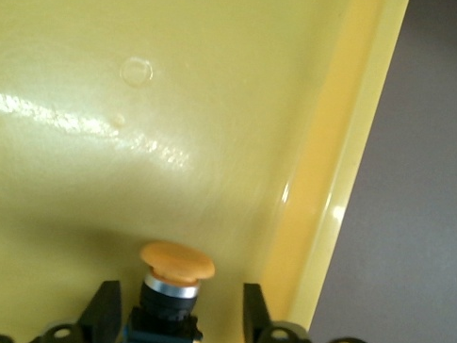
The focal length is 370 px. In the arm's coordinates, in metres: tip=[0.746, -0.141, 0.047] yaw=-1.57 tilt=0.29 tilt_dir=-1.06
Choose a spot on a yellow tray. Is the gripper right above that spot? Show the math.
Yellow tray: at (109, 98)
Where the gripper would land: (178, 294)
Offset right in the picture: about -0.032 m
Offset up in the picture: about 0.100 m
Picture right, in the arm's axes = (cos(yaw), sin(yaw)) = (cos(-1.57), sin(-1.57)) = (0.001, -1.000)
Picture up, in the arm's axes = (-sin(yaw), cos(yaw)) = (1.000, 0.001)
Move = offset right * picture right + offset up * picture up = -0.032 * (0.001, -1.000) + 0.100 * (1.000, 0.001) = (0.100, 0.032) m
Target = tip + move = (0.746, -0.141) + (0.100, 0.032) = (0.846, -0.109) m
Length of the move = sqrt(0.100^2 + 0.032^2) = 0.105 m
Lined up (within 0.02 m)? 0.105 >= 0.02, so no
